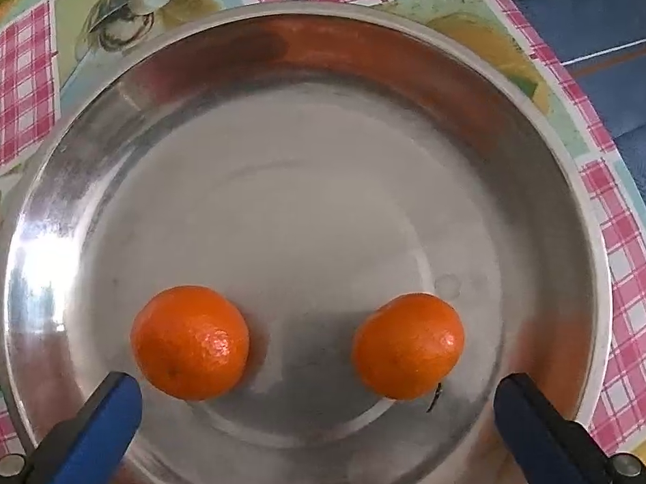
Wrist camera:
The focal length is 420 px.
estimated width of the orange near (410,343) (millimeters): 36
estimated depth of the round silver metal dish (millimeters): 169
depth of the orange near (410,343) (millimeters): 120
